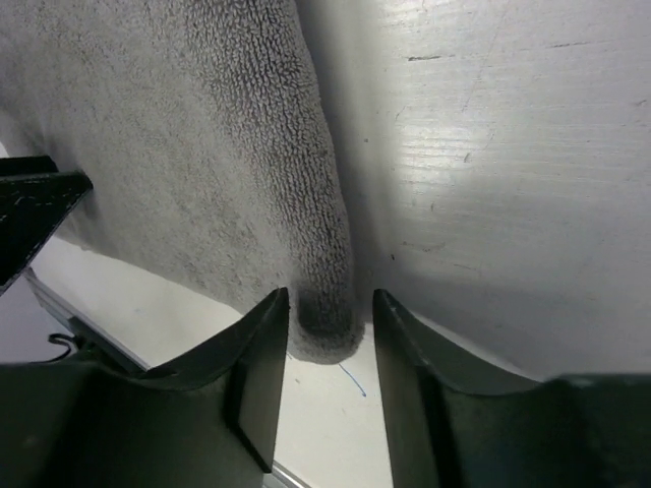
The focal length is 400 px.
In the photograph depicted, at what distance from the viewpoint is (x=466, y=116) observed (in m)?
0.110

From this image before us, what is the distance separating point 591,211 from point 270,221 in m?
0.102

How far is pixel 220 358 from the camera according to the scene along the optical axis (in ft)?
0.273

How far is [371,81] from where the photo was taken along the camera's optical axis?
124 millimetres

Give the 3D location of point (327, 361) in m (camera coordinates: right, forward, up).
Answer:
(-0.003, 0.162, -0.045)

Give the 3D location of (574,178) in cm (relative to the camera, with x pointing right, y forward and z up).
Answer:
(6.0, 10.0, 1.8)

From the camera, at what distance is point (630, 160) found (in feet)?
0.298

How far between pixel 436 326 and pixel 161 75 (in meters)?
0.150

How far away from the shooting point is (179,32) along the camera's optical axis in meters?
0.141

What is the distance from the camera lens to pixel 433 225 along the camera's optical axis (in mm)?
132

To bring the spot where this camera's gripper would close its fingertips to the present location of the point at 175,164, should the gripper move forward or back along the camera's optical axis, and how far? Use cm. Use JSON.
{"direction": "forward", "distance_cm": 3.9}

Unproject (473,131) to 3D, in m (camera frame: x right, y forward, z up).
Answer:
(0.039, 0.111, 0.033)

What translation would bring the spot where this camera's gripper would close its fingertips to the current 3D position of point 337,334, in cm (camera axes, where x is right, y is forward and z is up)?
(0.3, 0.2, -1.4)

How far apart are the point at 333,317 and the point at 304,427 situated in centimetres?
13.9

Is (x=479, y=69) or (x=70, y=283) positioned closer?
(x=479, y=69)

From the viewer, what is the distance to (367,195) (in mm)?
143

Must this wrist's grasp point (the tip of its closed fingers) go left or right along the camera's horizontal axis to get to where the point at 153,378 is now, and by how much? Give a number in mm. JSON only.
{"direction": "left", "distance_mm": 33}

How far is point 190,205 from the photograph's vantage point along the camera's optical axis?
19.5 centimetres

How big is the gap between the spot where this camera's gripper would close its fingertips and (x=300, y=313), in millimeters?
13

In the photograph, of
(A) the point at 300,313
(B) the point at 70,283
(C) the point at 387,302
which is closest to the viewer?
(C) the point at 387,302

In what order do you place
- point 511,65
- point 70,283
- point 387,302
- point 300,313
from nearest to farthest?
point 511,65, point 387,302, point 300,313, point 70,283

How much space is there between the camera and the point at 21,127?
12.33 inches

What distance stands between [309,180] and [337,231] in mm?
20

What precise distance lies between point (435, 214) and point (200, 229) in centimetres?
12.1

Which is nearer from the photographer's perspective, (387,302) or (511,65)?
(511,65)

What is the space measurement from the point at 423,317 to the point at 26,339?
799 mm

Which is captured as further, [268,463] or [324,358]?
[324,358]
